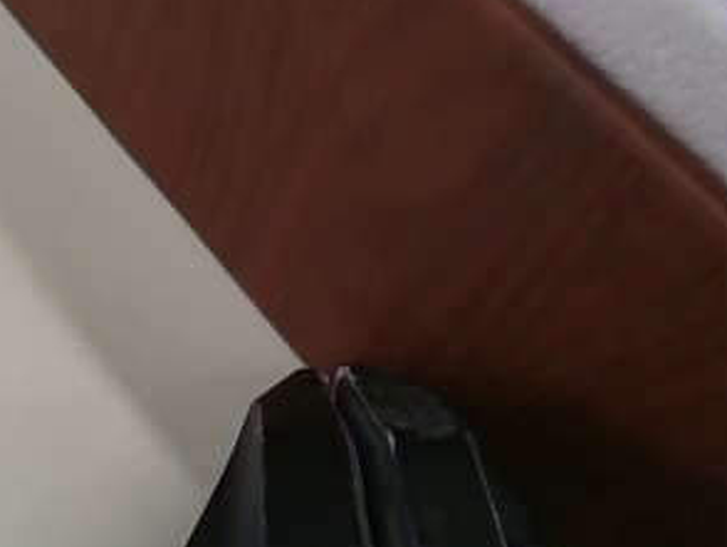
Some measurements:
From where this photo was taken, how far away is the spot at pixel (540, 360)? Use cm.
8.2 centimeters.
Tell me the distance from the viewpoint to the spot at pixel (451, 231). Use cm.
8.3 centimeters.
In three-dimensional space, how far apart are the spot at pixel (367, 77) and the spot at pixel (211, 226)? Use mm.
32 millimeters.
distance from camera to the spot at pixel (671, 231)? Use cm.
7.1 centimeters.
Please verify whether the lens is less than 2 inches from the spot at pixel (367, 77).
No.
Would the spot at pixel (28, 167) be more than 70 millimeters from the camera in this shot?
Yes.
